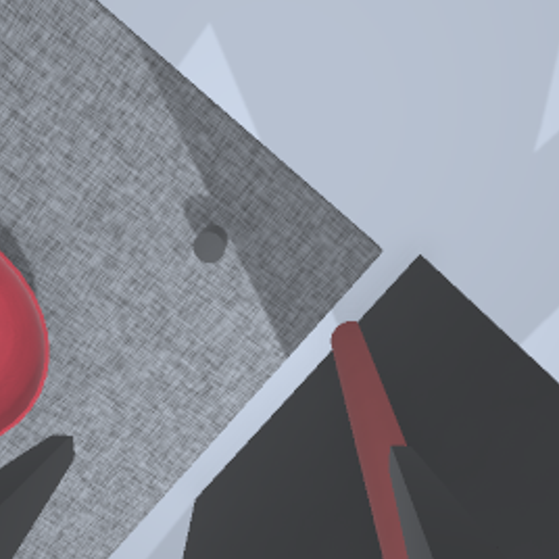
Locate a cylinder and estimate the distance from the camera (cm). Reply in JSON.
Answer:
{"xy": [211, 242], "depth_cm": 41.8}

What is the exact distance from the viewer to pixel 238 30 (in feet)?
3.867

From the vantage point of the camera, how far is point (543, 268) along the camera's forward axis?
129.1 centimetres

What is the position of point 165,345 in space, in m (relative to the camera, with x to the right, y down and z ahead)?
(-0.089, 0.055, 0.470)

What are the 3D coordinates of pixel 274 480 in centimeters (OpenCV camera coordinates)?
(-0.8, 38.9, 109.9)

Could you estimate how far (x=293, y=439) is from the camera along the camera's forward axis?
45.84 inches

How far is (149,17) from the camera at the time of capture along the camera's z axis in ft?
3.851

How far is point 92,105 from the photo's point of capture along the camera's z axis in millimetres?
427

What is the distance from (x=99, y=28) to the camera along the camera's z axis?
1.362 feet

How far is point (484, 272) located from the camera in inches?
50.91

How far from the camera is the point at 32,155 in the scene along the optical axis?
1.427ft
